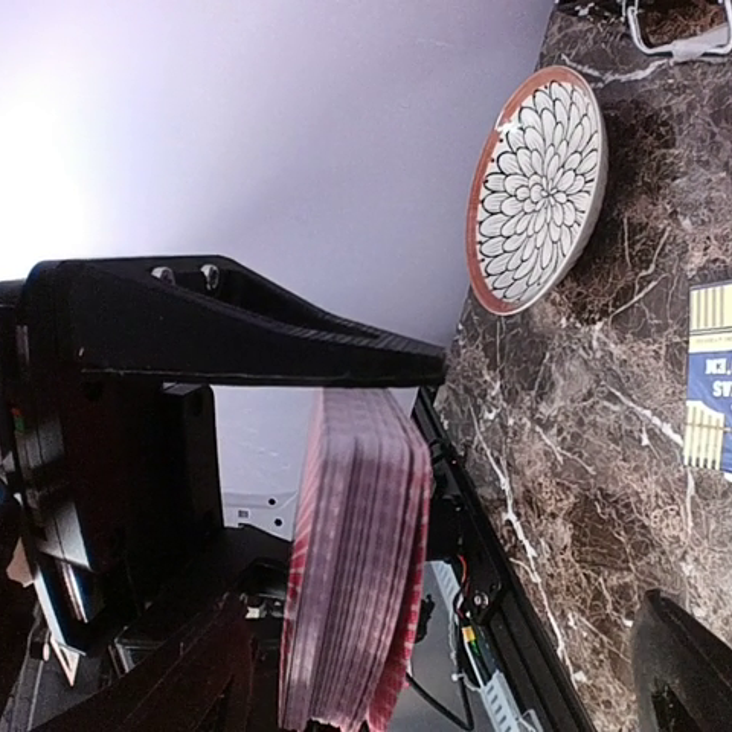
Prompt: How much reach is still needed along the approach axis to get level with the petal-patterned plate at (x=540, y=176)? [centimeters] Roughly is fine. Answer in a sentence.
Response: The fingertips would draw level with the petal-patterned plate after a forward move of 38 cm.

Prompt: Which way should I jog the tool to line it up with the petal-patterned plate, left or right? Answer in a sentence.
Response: For alignment with the petal-patterned plate, the direction of travel is right.

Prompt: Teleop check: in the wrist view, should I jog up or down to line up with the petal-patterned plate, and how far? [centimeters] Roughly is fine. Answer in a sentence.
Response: In the tool frame, the up-or-down offset from the tool line to the petal-patterned plate is 5 cm up.

